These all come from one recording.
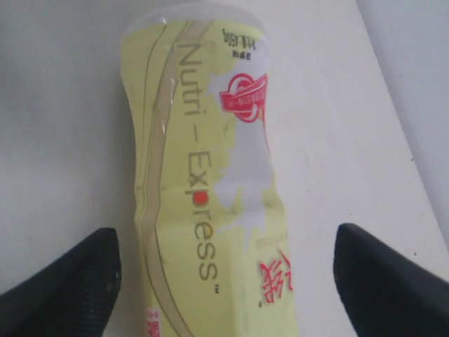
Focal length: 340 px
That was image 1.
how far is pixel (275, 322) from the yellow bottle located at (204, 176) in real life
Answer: 58 mm
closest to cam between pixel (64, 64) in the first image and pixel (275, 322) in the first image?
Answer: pixel (275, 322) in the first image
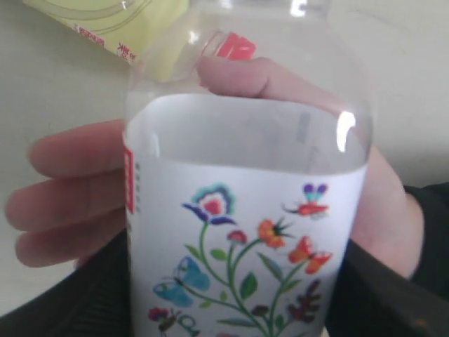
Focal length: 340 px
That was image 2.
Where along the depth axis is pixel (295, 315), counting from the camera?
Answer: 68 mm
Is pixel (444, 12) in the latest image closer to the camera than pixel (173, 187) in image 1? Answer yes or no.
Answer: no
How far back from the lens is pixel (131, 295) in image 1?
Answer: 163 mm
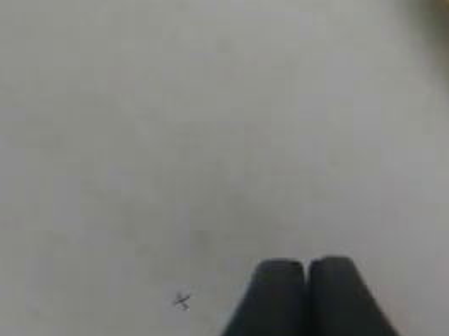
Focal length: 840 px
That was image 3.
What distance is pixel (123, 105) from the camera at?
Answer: 466 mm
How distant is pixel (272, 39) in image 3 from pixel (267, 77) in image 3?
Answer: 23 mm
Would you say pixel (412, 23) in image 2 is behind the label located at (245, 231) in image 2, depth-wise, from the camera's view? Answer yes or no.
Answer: yes
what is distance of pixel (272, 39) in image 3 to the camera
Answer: 466 mm
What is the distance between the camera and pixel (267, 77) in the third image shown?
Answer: 460 mm
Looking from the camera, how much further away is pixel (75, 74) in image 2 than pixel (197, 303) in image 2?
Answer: 159 mm
